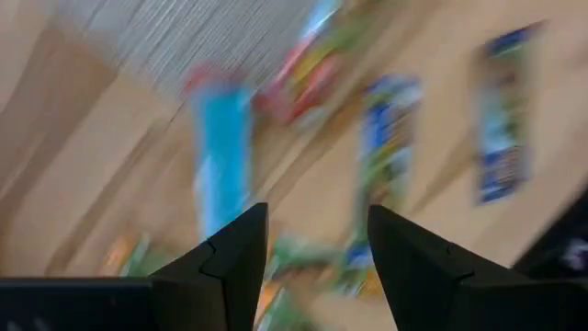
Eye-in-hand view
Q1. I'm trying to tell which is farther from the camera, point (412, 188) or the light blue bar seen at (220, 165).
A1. point (412, 188)

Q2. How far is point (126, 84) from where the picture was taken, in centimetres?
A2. approximately 18.0cm

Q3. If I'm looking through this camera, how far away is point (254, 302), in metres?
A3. approximately 0.085m

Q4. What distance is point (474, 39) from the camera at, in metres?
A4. approximately 0.218m

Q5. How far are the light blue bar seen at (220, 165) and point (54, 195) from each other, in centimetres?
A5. approximately 10.5cm

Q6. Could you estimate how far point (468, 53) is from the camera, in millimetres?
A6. approximately 219mm

